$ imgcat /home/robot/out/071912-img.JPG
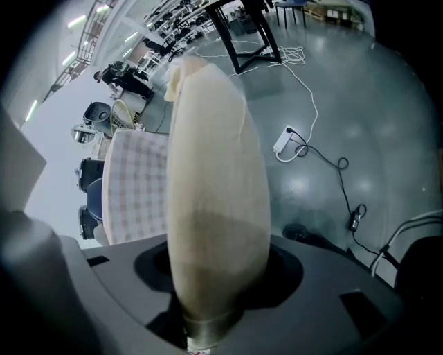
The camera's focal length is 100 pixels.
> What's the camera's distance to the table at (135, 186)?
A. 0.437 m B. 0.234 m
A
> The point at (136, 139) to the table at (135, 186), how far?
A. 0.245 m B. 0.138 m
A
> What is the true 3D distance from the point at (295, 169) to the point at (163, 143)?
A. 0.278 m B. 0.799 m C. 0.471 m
B
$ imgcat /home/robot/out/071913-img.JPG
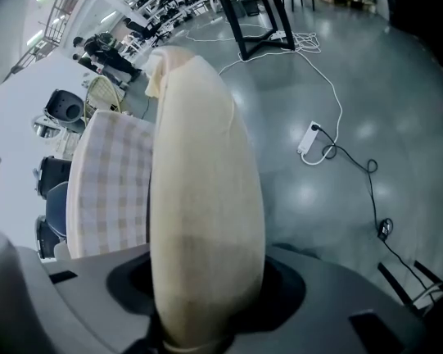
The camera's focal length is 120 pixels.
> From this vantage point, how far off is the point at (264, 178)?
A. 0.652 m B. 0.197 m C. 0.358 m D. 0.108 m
A
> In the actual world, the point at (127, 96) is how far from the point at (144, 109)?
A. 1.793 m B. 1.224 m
B
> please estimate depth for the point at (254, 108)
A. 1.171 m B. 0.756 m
B
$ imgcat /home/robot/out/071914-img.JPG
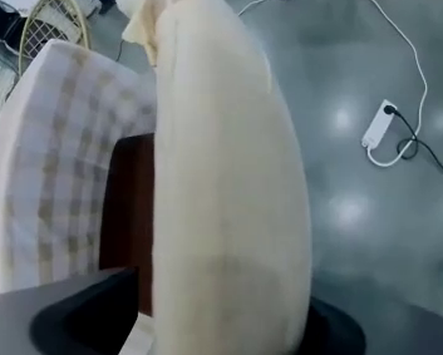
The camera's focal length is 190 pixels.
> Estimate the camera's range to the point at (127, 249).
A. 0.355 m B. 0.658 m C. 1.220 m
A
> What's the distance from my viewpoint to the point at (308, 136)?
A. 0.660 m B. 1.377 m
A
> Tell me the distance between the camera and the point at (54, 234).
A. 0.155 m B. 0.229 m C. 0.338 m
B
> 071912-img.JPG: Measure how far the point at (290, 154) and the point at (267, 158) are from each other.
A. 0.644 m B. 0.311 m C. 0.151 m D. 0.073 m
C
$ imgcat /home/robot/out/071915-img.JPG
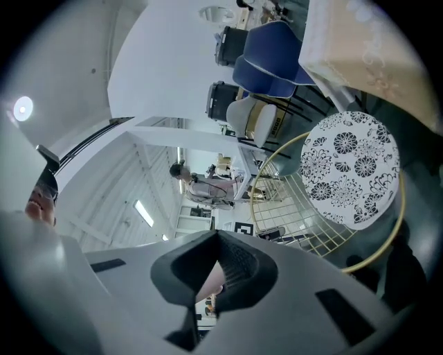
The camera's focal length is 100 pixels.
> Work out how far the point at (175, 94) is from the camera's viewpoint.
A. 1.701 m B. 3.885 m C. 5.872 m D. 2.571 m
A
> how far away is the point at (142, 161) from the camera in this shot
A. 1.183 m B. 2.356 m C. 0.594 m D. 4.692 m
B
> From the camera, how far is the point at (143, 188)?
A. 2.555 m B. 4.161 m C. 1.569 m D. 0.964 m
A
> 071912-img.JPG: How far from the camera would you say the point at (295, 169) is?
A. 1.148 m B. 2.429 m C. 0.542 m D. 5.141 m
C
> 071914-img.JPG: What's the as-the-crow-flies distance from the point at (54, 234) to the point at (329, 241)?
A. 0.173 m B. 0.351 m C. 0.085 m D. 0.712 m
D
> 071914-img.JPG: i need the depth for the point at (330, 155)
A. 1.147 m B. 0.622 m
B
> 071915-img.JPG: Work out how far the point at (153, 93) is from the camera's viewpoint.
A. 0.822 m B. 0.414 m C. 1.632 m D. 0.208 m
C
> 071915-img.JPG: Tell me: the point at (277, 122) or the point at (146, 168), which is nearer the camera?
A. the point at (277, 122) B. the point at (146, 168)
A
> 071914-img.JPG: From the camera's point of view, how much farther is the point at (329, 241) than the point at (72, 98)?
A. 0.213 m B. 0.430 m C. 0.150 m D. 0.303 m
D
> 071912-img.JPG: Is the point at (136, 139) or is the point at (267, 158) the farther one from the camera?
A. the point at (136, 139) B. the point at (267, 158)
B
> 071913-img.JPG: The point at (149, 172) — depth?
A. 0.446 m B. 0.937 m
A
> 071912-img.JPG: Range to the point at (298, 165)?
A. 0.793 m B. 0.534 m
B
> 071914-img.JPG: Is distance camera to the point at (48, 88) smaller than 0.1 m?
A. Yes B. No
B
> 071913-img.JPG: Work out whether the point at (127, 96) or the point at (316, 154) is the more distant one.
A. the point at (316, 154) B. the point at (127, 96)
B
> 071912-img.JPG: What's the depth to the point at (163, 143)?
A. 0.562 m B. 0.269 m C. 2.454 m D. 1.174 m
A
